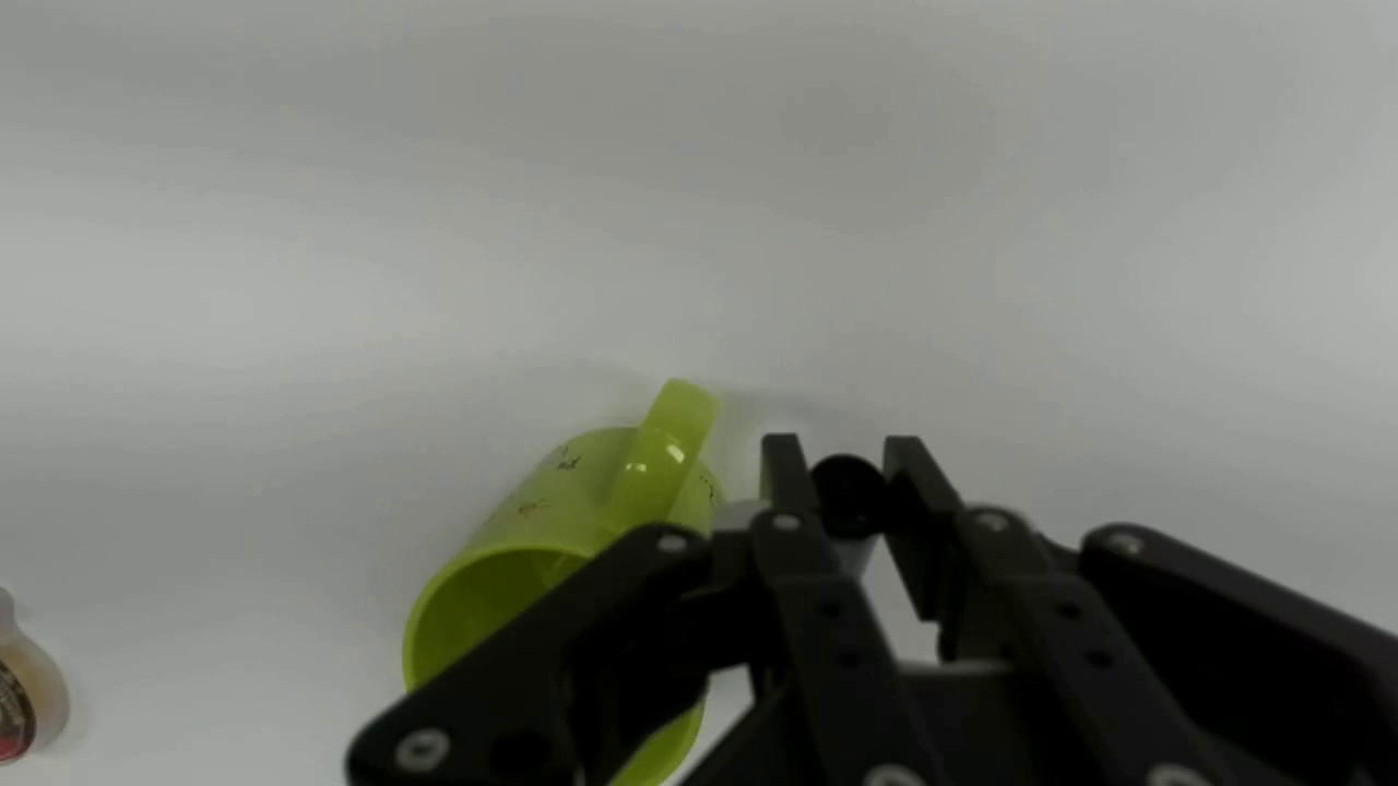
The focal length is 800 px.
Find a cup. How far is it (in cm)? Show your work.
Position in the image: (590, 491)
Edge pixels: (407, 623), (698, 452)
Size in pixels = sqrt((698 - 407)^2 + (623 - 452)^2) = 338 px
Real size: about 9.2 cm
Depth = focal length * real size / size in pixels = 800 * 9.2 / 338 = 21.8 cm
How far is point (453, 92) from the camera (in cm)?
26.9
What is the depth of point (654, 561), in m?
0.115
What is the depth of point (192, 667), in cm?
35.8
